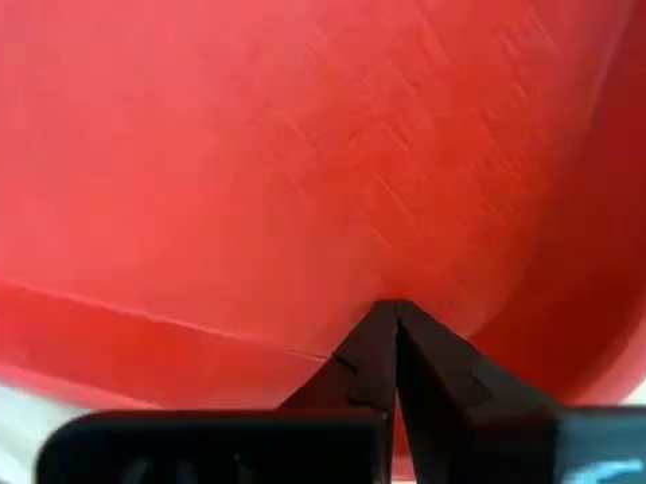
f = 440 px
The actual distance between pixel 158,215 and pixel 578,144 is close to 0.101m.
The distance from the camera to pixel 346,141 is 0.098m.
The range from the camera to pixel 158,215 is 0.117m.
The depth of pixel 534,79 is 0.085m.
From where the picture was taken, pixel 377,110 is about 0.095m away.
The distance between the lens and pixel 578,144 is 0.087m.
